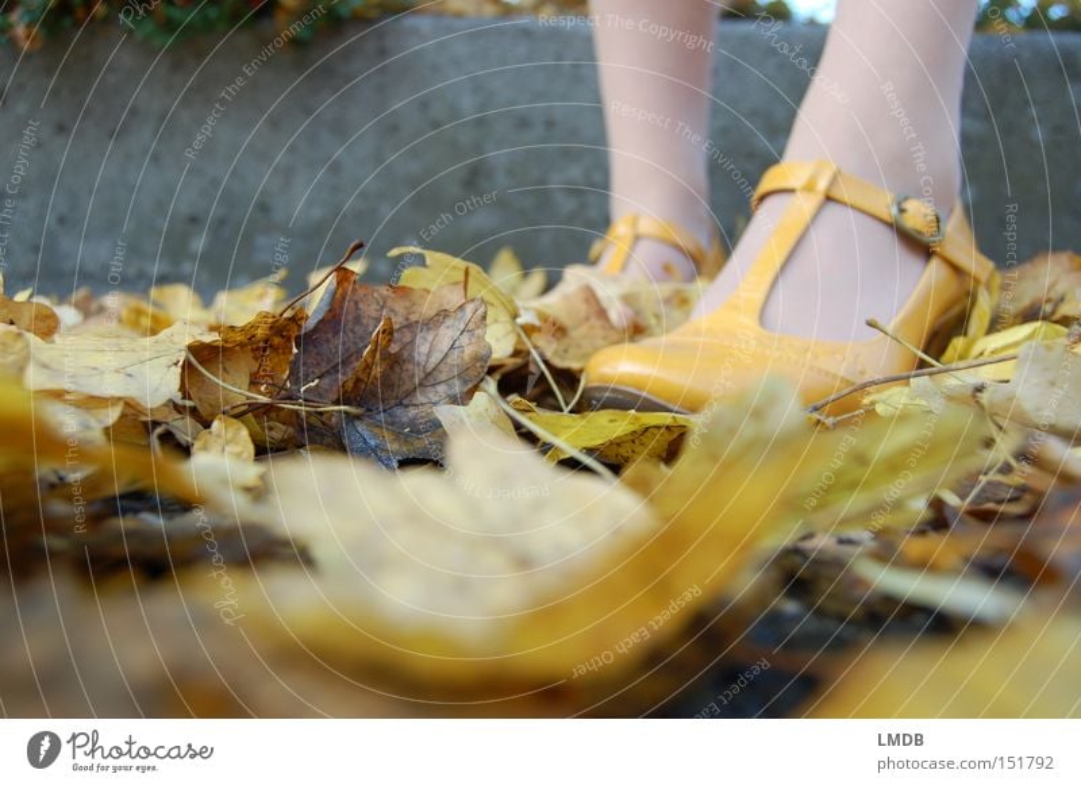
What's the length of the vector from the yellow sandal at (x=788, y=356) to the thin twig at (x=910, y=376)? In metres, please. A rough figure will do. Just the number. 0.15
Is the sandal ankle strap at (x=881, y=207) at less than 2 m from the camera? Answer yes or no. yes
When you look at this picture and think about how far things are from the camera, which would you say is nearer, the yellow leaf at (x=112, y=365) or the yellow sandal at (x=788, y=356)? yellow leaf
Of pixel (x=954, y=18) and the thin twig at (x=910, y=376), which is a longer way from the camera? pixel (x=954, y=18)
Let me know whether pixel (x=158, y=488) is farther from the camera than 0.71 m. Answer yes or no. no
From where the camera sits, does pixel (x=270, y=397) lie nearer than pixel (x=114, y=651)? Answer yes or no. no
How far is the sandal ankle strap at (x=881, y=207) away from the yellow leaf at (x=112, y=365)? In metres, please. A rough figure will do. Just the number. 0.42
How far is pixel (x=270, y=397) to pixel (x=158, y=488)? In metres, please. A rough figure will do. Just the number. 0.13
